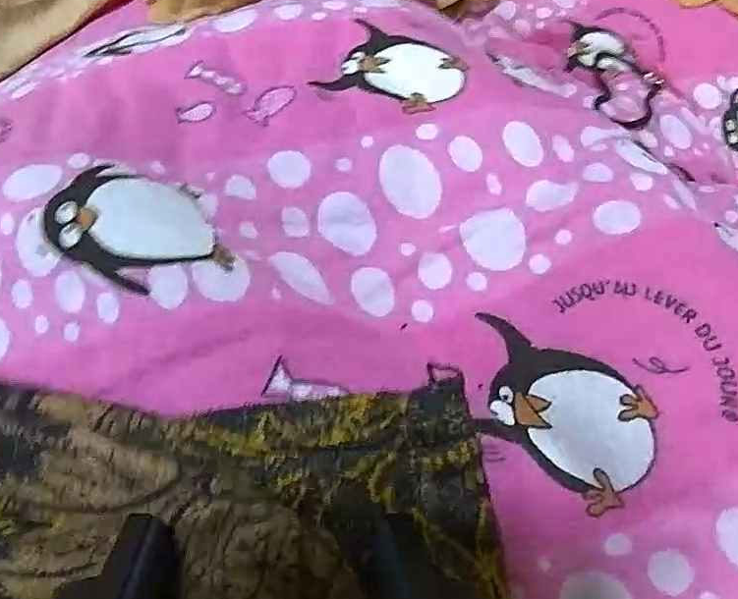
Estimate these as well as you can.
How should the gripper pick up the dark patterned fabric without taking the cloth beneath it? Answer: Pinch only a raised fold or the edge of the dark fabric, then lift slowly.
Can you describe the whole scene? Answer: A pink cloth printed with penguins, fish and pale spots fills most of the view, with some French lettering on the right. A dark brown, black and yellow patterned fabric lies over it at the lower left, with the two dark gripper fingers in front. Some tan or orange-brown fabric shows along the top edge.
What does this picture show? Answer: It shows a pink cloth with cartoon penguins and pale spots, with a dark patterned piece of fabric lying on it near the gripper.
What depth would a depth sensor at the camera report for point (72, 170) (cm)? Answer: 16.2
